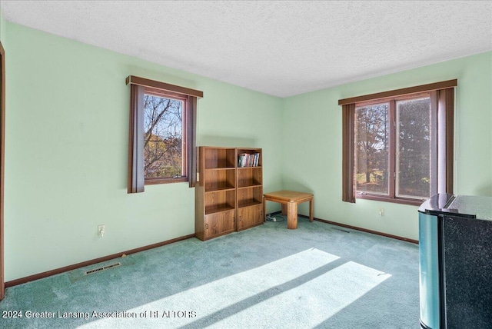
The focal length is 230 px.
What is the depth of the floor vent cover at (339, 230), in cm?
376.2
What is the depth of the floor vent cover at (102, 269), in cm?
246.3
